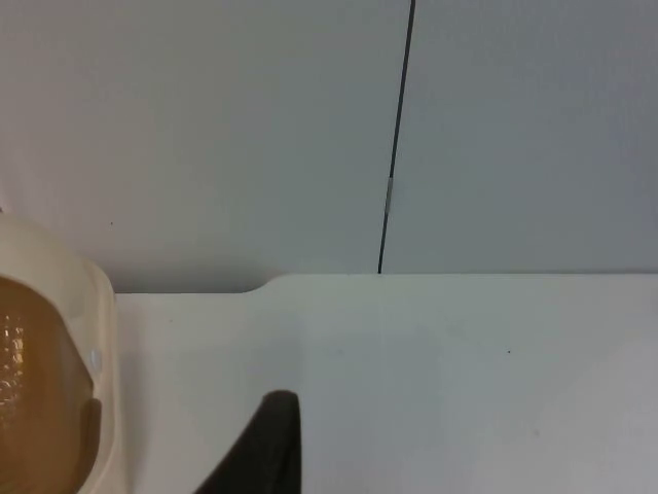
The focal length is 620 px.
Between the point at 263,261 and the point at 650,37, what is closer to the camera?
the point at 650,37

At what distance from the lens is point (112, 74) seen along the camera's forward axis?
532 mm

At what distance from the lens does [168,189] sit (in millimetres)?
625

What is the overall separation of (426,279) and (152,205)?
1.024ft

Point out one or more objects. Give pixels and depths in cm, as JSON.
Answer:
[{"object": "grey partition wall", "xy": [206, 133], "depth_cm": 57.7}]

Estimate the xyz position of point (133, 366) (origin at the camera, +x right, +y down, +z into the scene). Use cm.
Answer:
(-19.3, 10.1, 62.3)

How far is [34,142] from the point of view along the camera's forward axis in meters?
0.58

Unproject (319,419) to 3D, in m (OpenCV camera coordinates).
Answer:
(-0.008, 0.144, 0.586)

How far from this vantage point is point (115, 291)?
732 millimetres

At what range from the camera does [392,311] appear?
68.5 centimetres

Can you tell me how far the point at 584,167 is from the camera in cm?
61.9

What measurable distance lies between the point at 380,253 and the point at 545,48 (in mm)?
271

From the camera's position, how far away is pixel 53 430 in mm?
412

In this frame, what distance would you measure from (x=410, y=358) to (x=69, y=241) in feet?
1.25

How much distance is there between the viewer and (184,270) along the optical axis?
28.02 inches

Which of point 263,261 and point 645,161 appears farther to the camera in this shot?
point 263,261

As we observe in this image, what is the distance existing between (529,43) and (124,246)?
0.45 m

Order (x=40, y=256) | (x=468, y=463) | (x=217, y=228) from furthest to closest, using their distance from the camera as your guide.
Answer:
(x=217, y=228) → (x=468, y=463) → (x=40, y=256)
